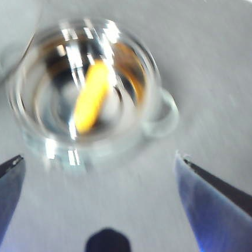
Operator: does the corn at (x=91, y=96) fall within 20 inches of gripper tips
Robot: yes
